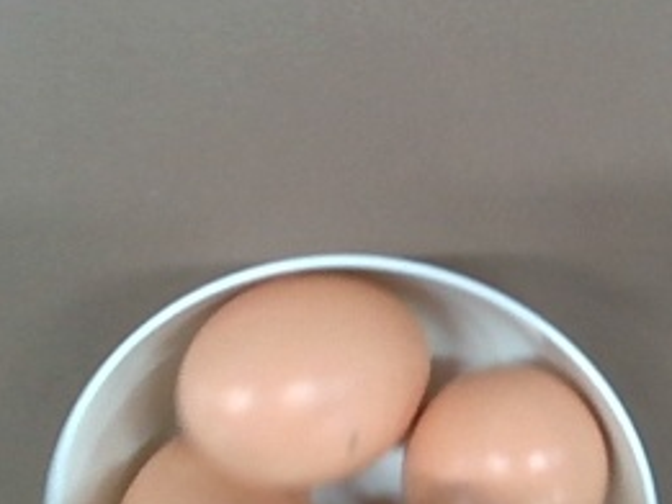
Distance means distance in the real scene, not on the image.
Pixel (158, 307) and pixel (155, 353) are 3.8 cm apart.
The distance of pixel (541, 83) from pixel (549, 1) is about 1.7 cm.
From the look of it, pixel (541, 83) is 21.4 cm from the camera.
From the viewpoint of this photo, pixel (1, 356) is 24.0 cm away.
